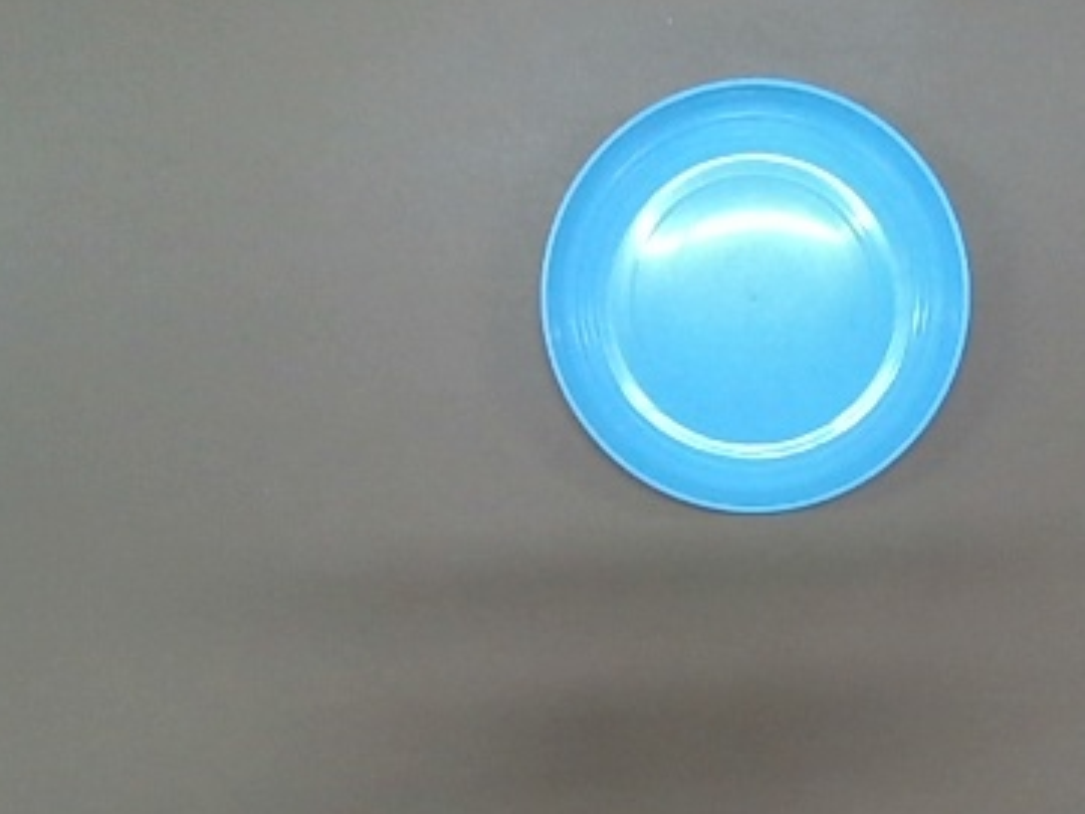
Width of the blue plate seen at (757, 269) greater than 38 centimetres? No
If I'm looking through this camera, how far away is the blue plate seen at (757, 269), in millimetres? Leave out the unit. 552
